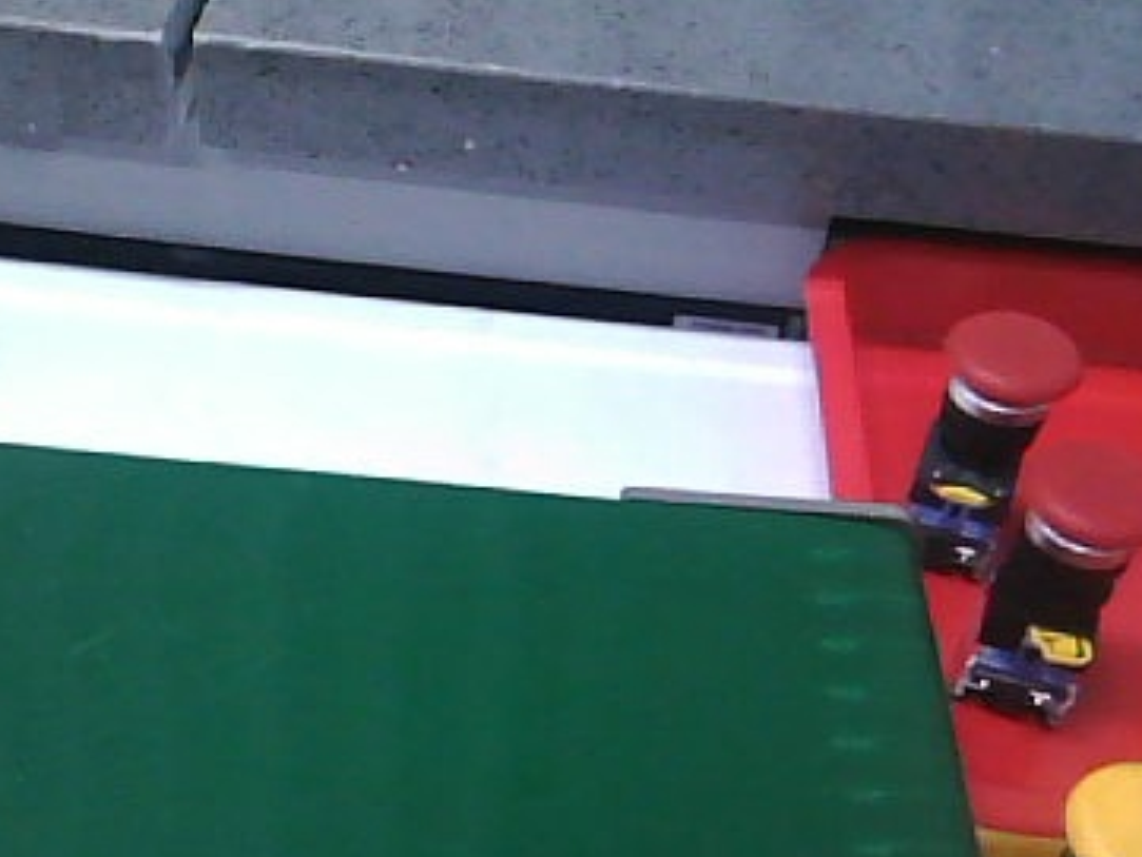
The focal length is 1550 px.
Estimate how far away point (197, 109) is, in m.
0.508
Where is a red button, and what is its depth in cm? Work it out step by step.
Pixel: (1013, 355)
Endpoints: (950, 358), (1080, 358)
Apparent size = 1080 − 950 = 130 px
Real size ≈ 3.6 cm
Depth = focal length × real size ÷ apparent size = 1550 × 3.6 ÷ 130 = 42.9 cm
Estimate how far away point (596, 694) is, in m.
0.355
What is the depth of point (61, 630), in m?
0.357
